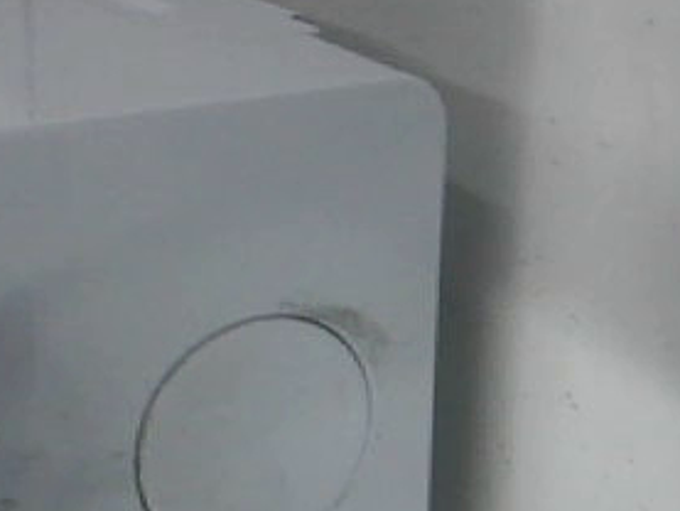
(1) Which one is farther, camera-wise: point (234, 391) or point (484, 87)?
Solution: Point (484, 87) is the farther one.
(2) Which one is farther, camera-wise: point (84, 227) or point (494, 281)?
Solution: Point (494, 281) is the farther one.
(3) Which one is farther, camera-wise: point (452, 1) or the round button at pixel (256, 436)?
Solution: Point (452, 1) is the farther one.
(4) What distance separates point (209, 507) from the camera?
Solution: Point (209, 507) sits about 16.1 centimetres away.
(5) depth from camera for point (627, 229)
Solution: 16.2 centimetres from the camera.
